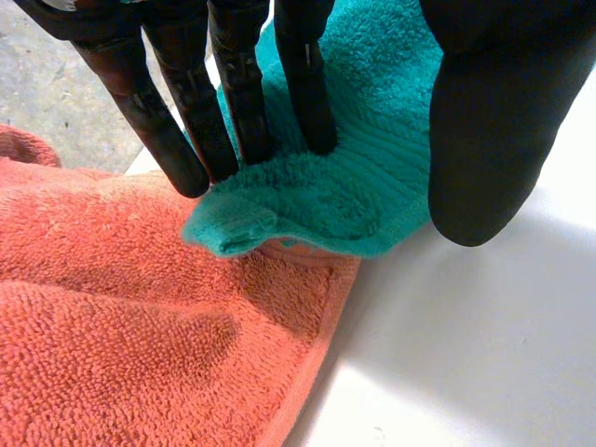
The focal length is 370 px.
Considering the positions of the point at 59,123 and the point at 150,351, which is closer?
the point at 150,351

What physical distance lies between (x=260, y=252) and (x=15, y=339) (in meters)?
0.091

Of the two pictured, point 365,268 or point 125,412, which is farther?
point 365,268

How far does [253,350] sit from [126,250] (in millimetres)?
67

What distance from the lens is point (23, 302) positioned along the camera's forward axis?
0.116 meters

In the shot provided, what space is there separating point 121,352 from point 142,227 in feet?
0.172

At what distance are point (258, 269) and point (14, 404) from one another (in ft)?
0.305

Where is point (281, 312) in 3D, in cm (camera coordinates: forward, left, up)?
(15.7, 0.7, -3.7)

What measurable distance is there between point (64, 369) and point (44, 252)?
4.7 cm

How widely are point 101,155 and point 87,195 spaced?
0.456 metres

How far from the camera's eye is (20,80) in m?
0.475

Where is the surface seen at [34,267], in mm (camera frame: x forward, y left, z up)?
(132, 97, -15)

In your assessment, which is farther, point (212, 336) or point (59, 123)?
point (59, 123)

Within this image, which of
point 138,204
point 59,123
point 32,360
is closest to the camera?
point 32,360

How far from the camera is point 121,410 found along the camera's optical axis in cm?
11.8

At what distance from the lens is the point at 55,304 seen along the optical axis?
4.75 inches

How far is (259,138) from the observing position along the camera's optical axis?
0.135m

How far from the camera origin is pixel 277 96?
5.57 inches

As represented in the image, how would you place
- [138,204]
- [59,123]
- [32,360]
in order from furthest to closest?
[59,123] > [138,204] > [32,360]

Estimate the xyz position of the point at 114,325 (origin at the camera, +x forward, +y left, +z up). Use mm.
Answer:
(127, 65, -35)

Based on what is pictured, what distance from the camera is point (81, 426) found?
0.362 feet

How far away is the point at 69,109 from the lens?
1.676 feet

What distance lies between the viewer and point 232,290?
16.2cm
